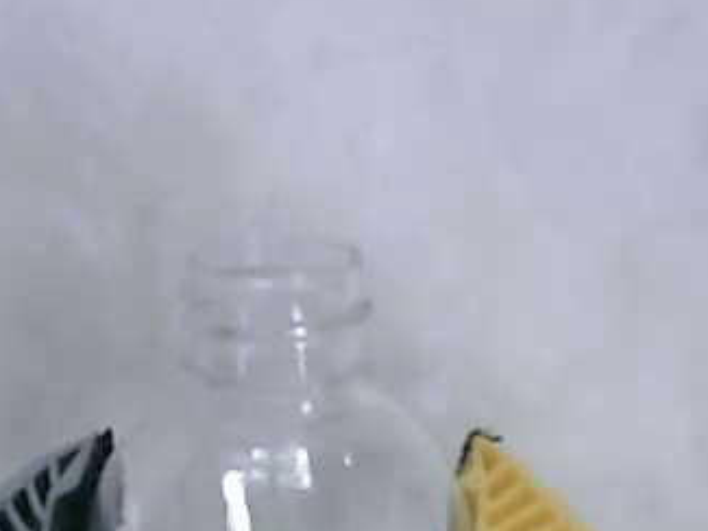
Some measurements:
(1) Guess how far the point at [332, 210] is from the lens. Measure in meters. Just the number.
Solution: 0.131
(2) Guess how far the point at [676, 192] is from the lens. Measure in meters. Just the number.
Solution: 0.137
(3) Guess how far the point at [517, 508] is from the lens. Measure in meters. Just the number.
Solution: 0.114
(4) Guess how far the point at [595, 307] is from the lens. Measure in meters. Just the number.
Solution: 0.137
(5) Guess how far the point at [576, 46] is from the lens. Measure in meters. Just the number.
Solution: 0.134
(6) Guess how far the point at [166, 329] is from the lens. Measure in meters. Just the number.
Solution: 0.130
